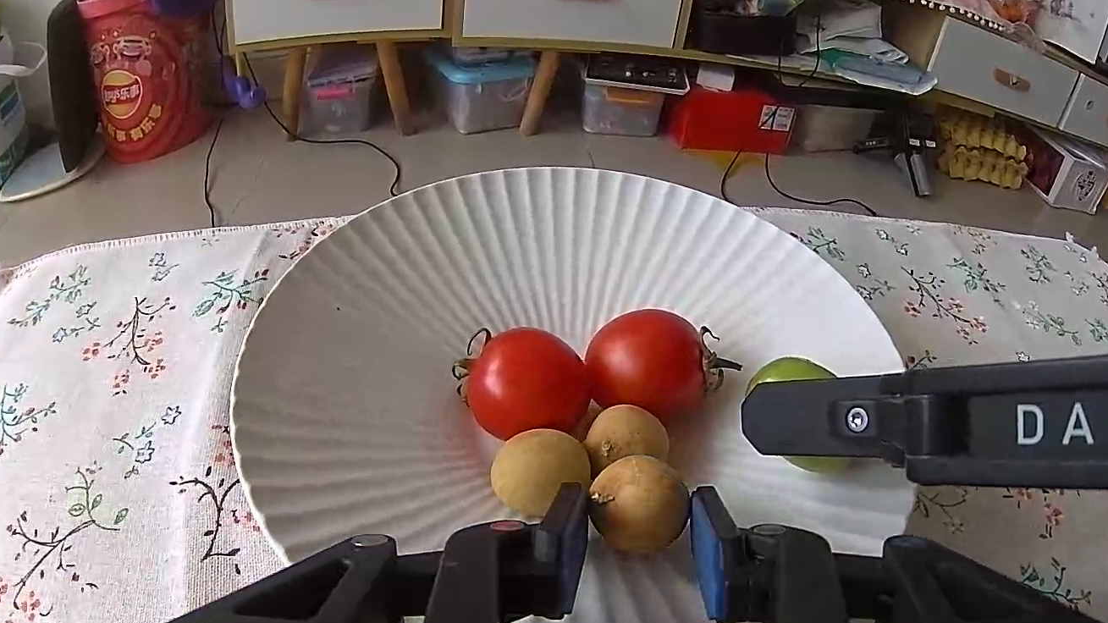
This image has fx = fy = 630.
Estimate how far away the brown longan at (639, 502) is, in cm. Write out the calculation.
Actual size ≈ 2.4 cm
Edge pixels: (639, 454), (639, 554)
Size in pixels = 554 − 454 = 100 px
Depth = focal length × actual size ÷ size in pixels = 630 × 2.4 ÷ 100 = 15.1 cm
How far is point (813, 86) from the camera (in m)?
1.09
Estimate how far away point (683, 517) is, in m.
0.15
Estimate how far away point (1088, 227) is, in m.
1.33
